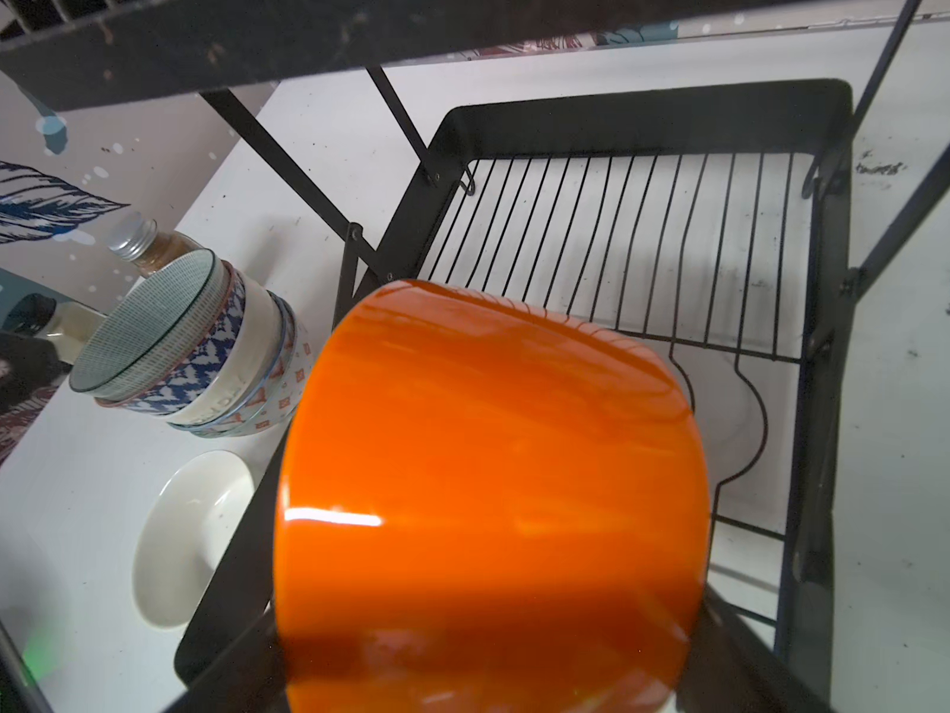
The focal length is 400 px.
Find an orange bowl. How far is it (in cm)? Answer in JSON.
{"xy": [488, 494], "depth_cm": 6.8}
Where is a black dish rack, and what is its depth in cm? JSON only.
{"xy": [642, 117], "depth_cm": 28.8}
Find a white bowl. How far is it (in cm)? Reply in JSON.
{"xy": [191, 536], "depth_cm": 33.7}
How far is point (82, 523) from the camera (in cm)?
39.0
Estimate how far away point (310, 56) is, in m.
0.079
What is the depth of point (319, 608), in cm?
6.6
